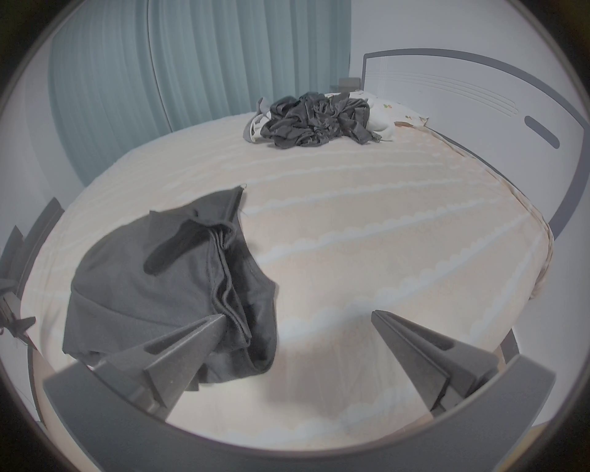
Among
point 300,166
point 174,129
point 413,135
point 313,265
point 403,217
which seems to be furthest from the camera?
point 174,129

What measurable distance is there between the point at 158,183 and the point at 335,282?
42.6cm

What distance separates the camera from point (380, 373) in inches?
3.26

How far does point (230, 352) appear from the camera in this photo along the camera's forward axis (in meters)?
0.086

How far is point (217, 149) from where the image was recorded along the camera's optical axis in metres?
0.390

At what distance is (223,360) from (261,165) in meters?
0.300

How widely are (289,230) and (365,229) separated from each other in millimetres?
88

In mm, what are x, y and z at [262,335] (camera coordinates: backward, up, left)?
(-100, -69, 22)

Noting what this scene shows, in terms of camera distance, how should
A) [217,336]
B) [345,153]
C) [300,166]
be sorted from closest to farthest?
[217,336]
[300,166]
[345,153]

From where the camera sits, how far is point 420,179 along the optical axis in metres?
0.249

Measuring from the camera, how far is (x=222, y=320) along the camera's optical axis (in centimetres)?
8.5

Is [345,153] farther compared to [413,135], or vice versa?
[413,135]

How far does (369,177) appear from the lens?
9.88 inches

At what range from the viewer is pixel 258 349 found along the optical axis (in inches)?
3.66

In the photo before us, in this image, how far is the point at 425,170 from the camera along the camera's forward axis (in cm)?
27.5

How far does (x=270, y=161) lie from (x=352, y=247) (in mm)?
243

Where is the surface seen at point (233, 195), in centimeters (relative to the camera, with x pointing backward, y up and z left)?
(-19.9, 5.4, 8.1)

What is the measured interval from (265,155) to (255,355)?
34.7 centimetres

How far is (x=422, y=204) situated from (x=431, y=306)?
161 mm

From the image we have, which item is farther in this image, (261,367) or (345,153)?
(345,153)

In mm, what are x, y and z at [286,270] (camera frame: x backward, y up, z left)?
(-145, -31, 7)

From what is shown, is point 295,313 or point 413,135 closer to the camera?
point 295,313

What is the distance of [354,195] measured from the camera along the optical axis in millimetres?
217
